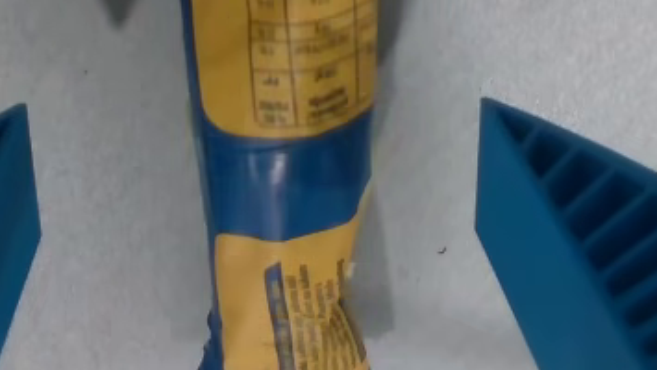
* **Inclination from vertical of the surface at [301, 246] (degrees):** 79
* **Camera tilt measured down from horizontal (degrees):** 60
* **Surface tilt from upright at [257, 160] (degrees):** 75
